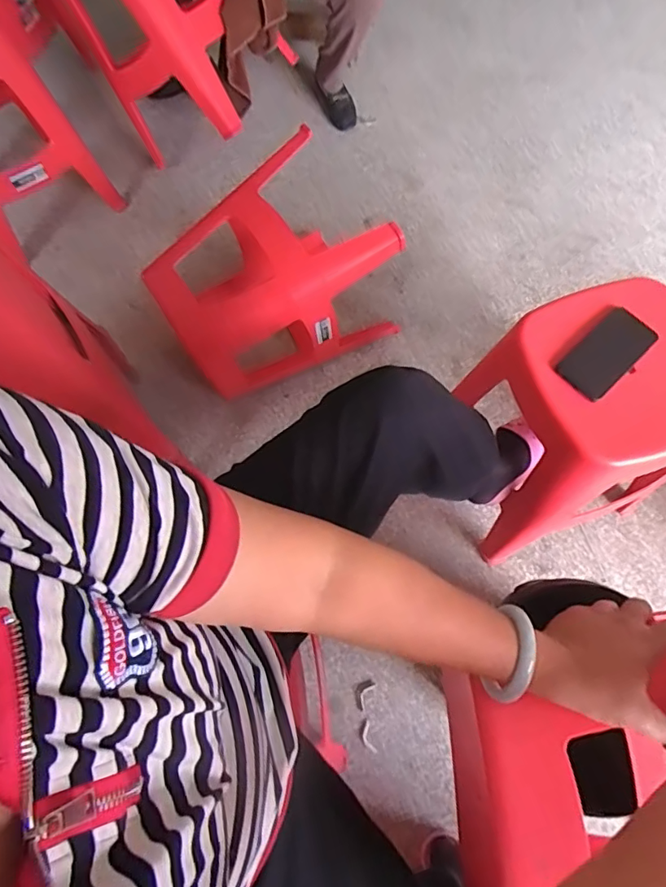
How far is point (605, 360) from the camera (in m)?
0.76
